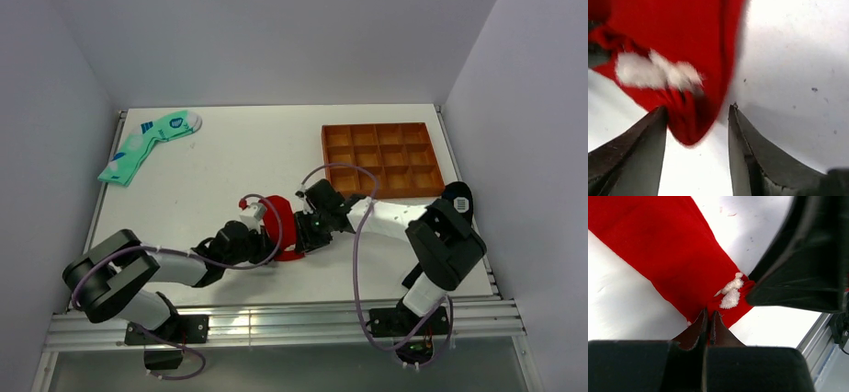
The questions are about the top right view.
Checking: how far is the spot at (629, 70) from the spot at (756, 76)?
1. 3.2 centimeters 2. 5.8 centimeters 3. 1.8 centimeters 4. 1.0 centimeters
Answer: 2. 5.8 centimeters
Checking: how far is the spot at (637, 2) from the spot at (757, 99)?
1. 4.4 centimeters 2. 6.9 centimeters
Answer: 2. 6.9 centimeters
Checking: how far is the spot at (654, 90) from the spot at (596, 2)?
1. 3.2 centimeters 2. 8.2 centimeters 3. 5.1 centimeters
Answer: 3. 5.1 centimeters
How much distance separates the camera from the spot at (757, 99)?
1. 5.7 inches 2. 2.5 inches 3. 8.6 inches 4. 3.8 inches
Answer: 1. 5.7 inches
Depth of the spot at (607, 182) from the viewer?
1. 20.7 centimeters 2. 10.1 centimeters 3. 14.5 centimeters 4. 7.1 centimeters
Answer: 4. 7.1 centimeters
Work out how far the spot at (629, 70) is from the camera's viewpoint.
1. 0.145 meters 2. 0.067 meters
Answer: 1. 0.145 meters
